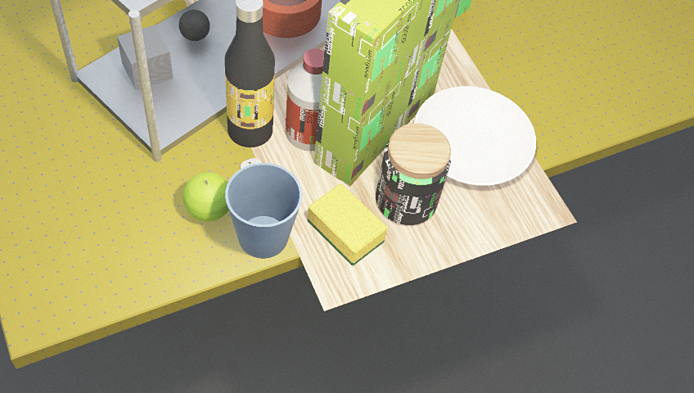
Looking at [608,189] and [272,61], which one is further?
[608,189]

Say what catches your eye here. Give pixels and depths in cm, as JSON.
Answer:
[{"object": "bottle", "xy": [250, 79], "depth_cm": 102.7}, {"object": "cube", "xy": [153, 54], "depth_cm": 112.9}, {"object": "cup", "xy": [263, 205], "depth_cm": 106.5}, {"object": "sponge", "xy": [347, 223], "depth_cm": 104.8}]

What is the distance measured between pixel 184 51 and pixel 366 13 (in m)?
0.383

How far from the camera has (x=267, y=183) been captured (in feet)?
3.399

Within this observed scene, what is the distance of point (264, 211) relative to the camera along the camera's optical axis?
1074 mm

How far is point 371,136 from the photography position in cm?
107.7

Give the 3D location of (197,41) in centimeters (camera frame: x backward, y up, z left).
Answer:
(-121.8, 21.7, 20.9)

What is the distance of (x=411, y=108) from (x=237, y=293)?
890 mm

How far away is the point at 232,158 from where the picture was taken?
1.129m

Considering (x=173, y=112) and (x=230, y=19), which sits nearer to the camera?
(x=173, y=112)

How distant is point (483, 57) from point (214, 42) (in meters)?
0.386

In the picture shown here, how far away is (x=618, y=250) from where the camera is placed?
2.064 meters

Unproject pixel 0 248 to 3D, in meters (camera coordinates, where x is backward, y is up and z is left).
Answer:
(-1.029, -0.061, 0.409)

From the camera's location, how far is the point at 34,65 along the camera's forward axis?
1.185 metres

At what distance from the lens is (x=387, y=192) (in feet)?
3.462

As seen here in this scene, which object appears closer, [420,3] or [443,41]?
[420,3]

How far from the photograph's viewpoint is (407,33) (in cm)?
97.0

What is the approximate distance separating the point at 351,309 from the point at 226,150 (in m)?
0.859
